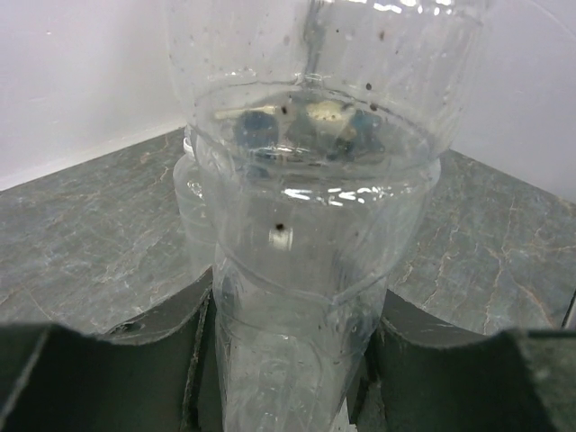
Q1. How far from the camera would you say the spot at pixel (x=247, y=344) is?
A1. 7 cm.

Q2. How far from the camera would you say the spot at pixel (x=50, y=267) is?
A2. 44 cm.

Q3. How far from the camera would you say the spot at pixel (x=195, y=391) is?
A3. 8 cm.

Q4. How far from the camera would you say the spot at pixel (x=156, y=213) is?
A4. 52 cm.

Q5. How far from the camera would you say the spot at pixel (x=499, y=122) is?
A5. 69 cm.

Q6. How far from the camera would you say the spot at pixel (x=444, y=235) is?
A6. 54 cm.

